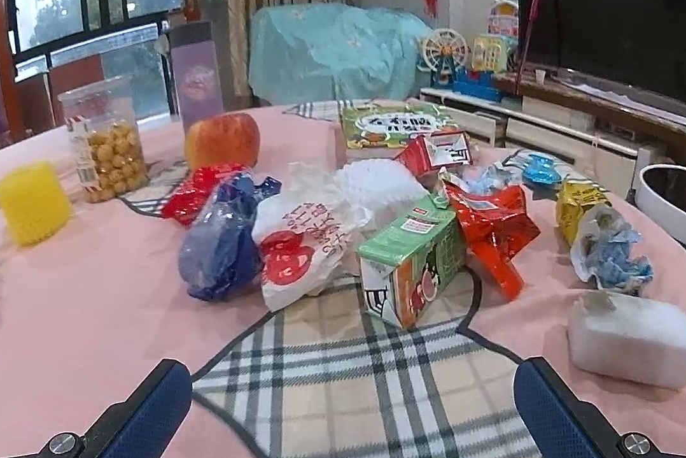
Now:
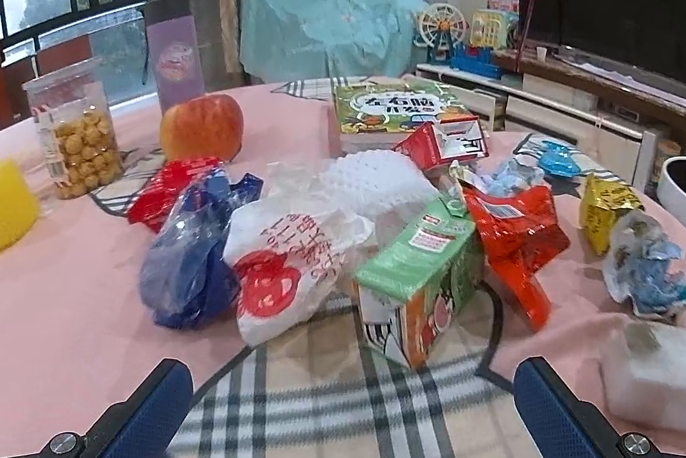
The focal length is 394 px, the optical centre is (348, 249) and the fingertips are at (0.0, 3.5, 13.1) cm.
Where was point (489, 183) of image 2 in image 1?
[471, 184]
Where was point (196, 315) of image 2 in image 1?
[227, 286]
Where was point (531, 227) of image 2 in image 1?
[503, 215]
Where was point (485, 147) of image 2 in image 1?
[470, 157]
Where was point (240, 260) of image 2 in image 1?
[266, 239]
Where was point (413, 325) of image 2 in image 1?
[403, 288]
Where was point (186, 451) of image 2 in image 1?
[214, 392]
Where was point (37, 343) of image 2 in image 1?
[77, 317]
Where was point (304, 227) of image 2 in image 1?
[317, 212]
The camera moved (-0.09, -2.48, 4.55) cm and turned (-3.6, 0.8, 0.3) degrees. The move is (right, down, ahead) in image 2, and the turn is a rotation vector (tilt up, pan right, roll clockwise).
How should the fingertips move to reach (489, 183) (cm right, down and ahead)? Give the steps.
In image 1: (471, 184)
Lens distortion: small
With the camera's turn undone = (471, 184) rotated by (3.6, -0.8, -0.3) degrees = (466, 158)
Parallax in y = 158 - 183 = -25 px
Pixels from centre = 158 - 249 = -91 px
Depth = (focal length * move down - pixels from centre * move ahead) / parallax = (394 * (-2.48) - (-91) * 4.55) / (-25) = (-977.12 - (-414.05)) / (-25) = -563.07 / (-25) = 22.5 cm
Right of the camera: about 8.5 cm
Down from the camera: about -4.0 cm
Offset = (right, down, depth) - fingertips = (8.5, -4.0, 22.5) - (0.0, 3.5, 13.1) = (8.5, -7.5, 9.4) cm
If I closed now, would that point be between the fingertips? no
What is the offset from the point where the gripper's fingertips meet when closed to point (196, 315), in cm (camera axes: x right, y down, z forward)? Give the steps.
In image 1: (227, 286)
Lens distortion: small
With the camera's turn undone = (227, 286) rotated by (3.6, -0.8, -0.3) degrees = (222, 262)
Parallax in y = 262 - 315 = -53 px
Pixels from centre = 262 - 249 = 13 px
Depth = (focal length * move down - pixels from centre * move ahead) / parallax = (394 * (-2.48) - 13 * 4.55) / (-53) = (-977.12 - 59.15) / (-53) = -1036.27 / (-53) = 19.6 cm
Right of the camera: about -8.1 cm
Down from the camera: about 3.5 cm
Offset = (right, down, depth) - fingertips = (-8.1, 3.5, 19.6) - (0.0, 3.5, 13.1) = (-8.1, 0.0, 6.5) cm
If I closed now, would that point be between the fingertips? no
